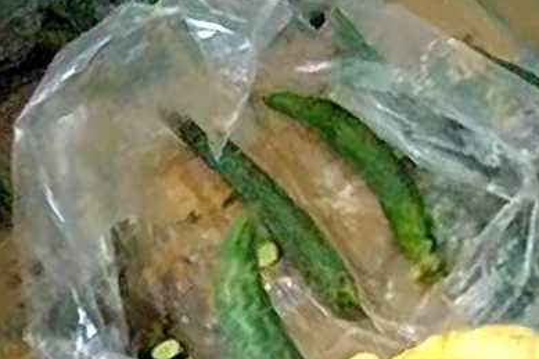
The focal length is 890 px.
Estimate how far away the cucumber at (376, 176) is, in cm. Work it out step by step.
Opposite edges: (286, 91), (442, 273)
Real span: about 22.5 cm
Apparent span = sqrt((442 - 286)^2 + (273 - 91)^2) = 240 px
Distance from the camera = focal length * real span / apparent span = 890 * 22.5 / 240 = 83.4 cm
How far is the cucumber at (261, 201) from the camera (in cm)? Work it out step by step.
Opposite edges: (190, 119), (364, 319)
Real span: about 24.4 cm
Apparent span = sqrt((364 - 190)^2 + (319 - 119)^2) = 265 px
Distance from the camera = focal length * real span / apparent span = 890 * 24.4 / 265 = 81.9 cm
